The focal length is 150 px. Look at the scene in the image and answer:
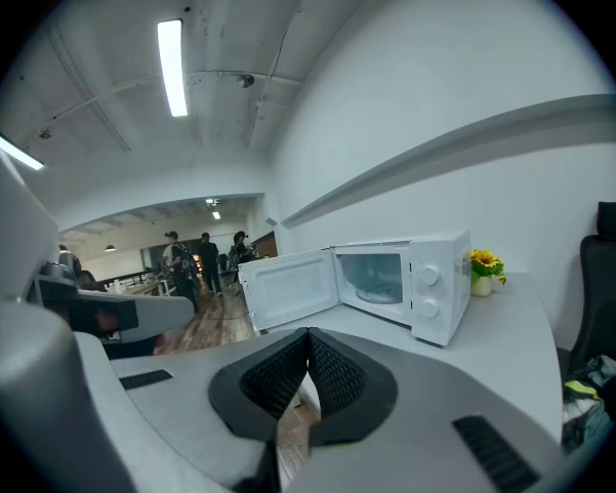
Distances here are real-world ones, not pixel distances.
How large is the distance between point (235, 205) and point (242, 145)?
2.716 m

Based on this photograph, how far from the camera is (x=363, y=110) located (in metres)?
0.912

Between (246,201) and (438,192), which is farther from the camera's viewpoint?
(246,201)

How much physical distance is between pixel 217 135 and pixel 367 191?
9.796 ft

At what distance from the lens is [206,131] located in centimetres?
207.5

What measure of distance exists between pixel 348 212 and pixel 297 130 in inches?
52.76

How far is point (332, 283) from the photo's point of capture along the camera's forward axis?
619 mm

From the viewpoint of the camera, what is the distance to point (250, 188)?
276.0 cm

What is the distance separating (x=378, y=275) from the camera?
73.3 centimetres

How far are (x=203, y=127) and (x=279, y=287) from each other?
120.55 inches

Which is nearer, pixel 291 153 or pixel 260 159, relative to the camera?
pixel 291 153

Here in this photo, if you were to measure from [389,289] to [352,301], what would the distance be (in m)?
0.168

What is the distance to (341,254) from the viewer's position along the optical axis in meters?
0.635

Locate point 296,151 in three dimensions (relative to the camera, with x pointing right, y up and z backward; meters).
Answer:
(-0.153, 1.280, -1.892)

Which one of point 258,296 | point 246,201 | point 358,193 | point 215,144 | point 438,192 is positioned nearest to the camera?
point 258,296

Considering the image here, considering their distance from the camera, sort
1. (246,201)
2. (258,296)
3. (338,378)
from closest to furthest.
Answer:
(338,378) → (258,296) → (246,201)

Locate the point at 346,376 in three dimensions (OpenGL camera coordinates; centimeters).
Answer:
(2.0, -6.9, -6.6)

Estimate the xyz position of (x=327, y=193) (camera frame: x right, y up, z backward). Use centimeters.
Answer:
(19.5, 53.7, -150.6)

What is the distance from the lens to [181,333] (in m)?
1.797

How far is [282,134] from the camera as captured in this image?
2194mm

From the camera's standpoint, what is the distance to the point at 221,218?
4.881 m

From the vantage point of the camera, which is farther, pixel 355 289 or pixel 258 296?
pixel 355 289
